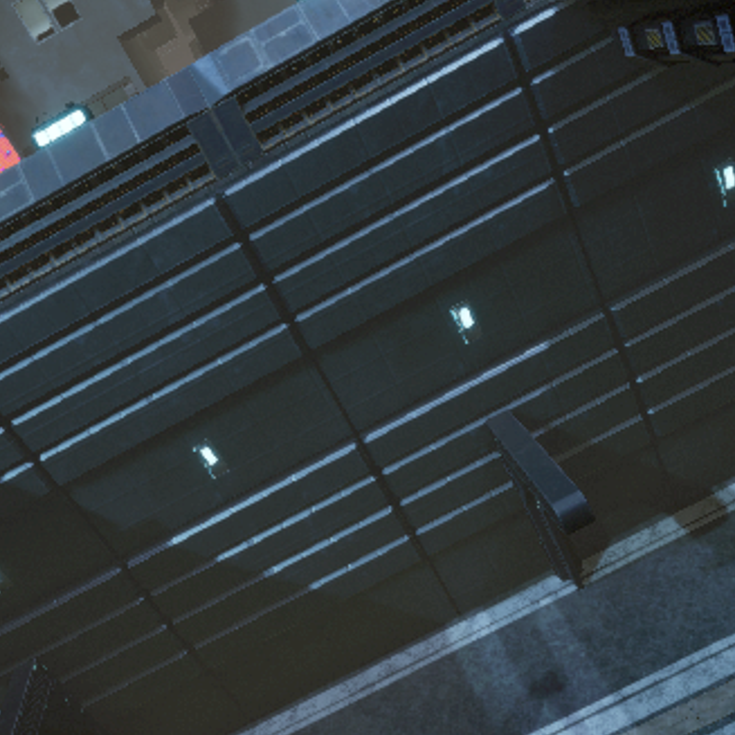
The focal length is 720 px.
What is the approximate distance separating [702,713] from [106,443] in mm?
12624

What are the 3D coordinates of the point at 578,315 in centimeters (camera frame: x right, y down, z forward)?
(455, -113, 1602)

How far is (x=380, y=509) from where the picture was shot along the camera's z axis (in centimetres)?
1658

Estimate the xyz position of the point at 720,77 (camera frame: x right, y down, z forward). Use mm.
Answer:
(6691, -5548, 14219)

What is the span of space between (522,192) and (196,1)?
28721mm

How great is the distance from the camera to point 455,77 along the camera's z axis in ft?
43.3

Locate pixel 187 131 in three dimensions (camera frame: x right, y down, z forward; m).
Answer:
(-3.35, -4.35, 13.06)

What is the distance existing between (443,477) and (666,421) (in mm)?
5290

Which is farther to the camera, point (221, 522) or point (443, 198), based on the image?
point (221, 522)

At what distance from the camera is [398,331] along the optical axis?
15081 millimetres

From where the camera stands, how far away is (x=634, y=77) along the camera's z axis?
46.2 ft

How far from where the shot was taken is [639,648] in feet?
51.1

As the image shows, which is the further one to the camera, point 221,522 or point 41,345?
point 221,522

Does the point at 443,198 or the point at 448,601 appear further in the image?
the point at 448,601

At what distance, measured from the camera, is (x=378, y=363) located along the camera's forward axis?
15258 millimetres

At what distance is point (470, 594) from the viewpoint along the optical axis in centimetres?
1811

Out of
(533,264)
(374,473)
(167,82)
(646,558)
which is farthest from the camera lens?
(646,558)

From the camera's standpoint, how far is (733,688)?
1407 centimetres

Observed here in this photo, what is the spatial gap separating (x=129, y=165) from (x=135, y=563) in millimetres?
8534

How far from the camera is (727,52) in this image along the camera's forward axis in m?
10.7

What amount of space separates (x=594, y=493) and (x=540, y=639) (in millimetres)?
3642

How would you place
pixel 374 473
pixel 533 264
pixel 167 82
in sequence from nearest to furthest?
pixel 167 82, pixel 533 264, pixel 374 473

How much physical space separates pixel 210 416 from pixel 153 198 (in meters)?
4.57
